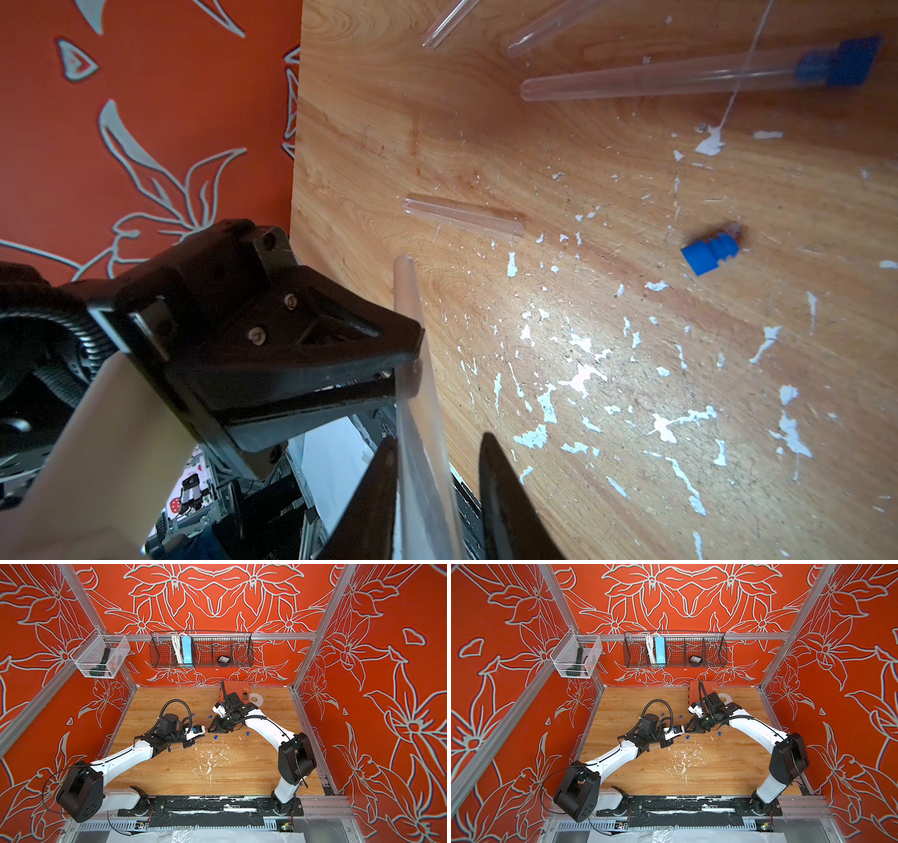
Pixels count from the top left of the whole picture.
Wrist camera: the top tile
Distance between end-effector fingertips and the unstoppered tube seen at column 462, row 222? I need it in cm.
Straight-line range from the fingertips to the unstoppered tube seen at column 462, row 222: 22.0 cm.

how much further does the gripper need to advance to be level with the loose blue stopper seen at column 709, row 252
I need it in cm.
The remaining forward travel before the fingers are even with the loose blue stopper seen at column 709, row 252 is 8.7 cm.

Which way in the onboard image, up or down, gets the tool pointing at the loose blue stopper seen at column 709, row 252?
In the camera picture, the jaws need to travel toward the loose blue stopper seen at column 709, row 252 by going up.

